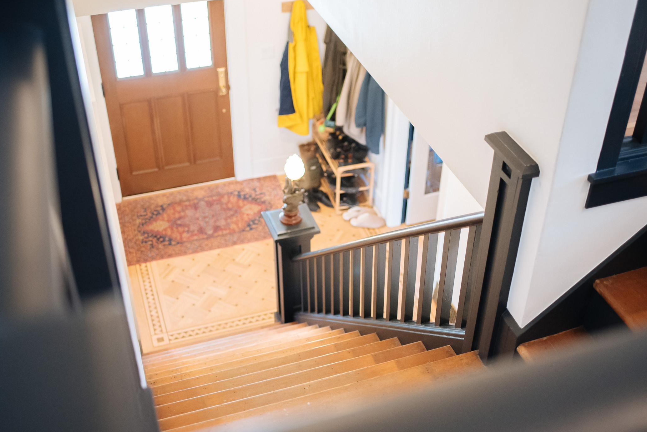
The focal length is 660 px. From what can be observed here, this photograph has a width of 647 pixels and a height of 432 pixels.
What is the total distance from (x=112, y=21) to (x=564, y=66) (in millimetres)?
4520

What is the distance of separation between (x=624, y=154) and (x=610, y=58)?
0.39 metres

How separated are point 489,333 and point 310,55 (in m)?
3.99

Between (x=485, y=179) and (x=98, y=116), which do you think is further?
(x=98, y=116)

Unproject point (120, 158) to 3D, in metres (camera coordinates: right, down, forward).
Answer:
(-1.88, -0.53, 6.09)

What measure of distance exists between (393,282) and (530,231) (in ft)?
4.26

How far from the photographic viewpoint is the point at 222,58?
5.88 meters

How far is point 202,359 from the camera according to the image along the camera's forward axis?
11.9ft

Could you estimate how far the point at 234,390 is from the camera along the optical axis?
280 centimetres

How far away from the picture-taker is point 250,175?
655 centimetres

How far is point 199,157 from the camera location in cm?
640

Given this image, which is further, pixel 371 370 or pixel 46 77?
pixel 371 370

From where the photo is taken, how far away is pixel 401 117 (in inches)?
206

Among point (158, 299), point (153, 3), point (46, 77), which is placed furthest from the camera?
point (158, 299)

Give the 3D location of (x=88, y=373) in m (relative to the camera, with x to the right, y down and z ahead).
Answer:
(-0.08, 0.05, 0.22)

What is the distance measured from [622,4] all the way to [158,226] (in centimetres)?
486

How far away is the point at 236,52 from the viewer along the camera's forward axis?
582cm

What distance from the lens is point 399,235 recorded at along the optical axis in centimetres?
288

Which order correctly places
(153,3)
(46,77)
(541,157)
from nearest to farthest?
1. (46,77)
2. (541,157)
3. (153,3)

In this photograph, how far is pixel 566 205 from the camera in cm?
195

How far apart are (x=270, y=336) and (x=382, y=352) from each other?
117 centimetres

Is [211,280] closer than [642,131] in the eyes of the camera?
No

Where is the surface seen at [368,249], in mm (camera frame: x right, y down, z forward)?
(262, 195, 3833)
